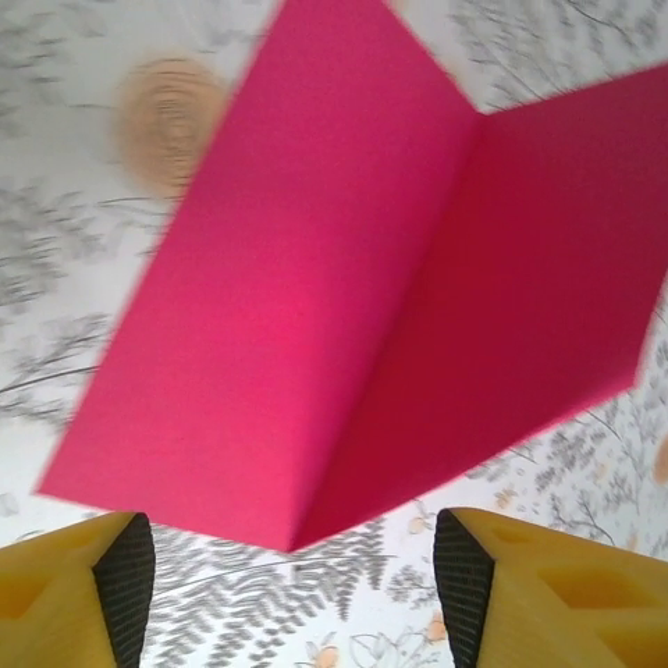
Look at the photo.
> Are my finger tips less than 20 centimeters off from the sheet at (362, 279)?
Yep
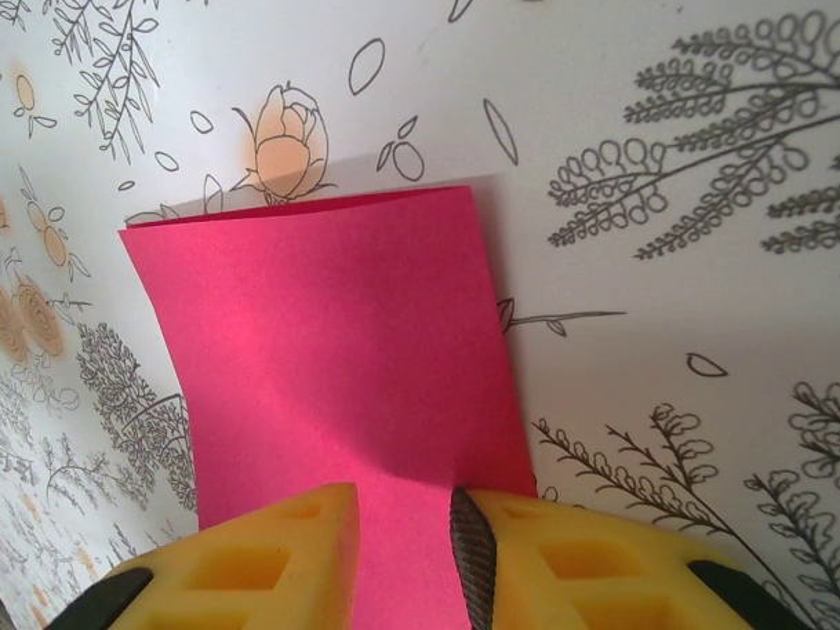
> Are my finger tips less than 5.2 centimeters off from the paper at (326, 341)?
Yep
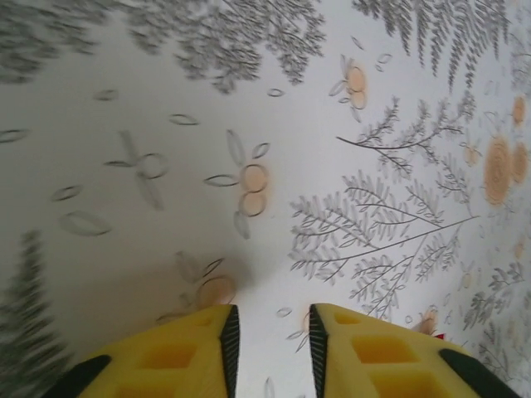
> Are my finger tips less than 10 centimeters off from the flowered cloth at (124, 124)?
Yep
